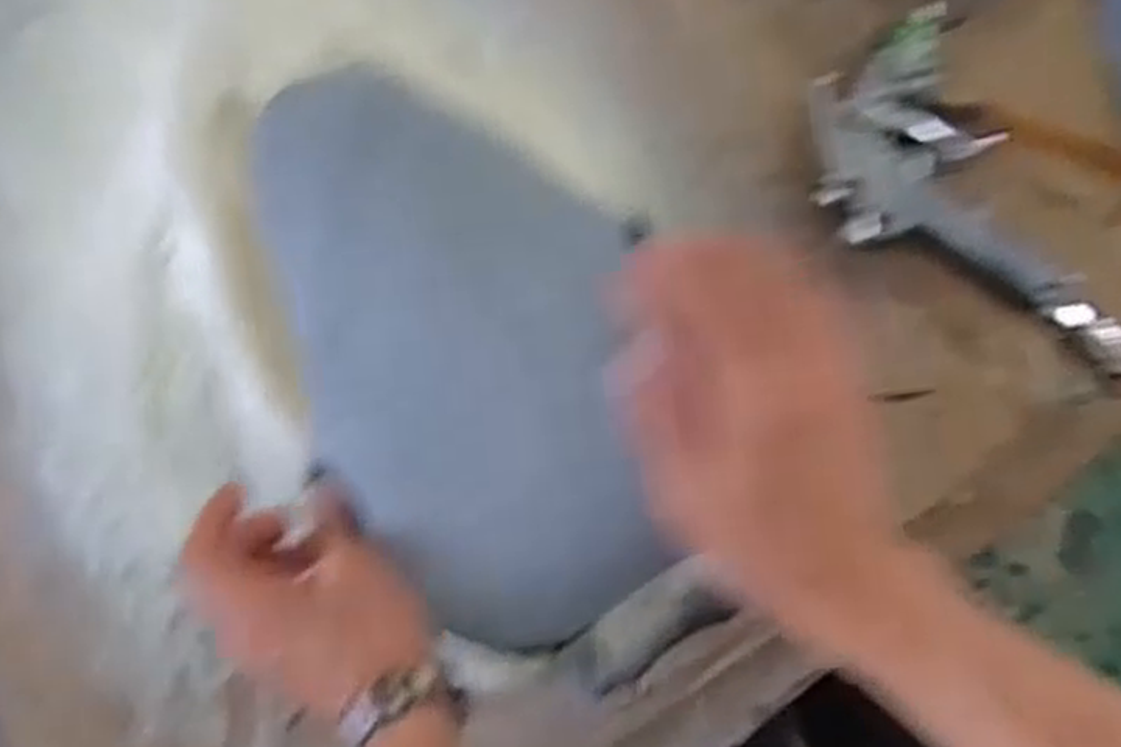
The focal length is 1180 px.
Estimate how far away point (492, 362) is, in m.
0.527
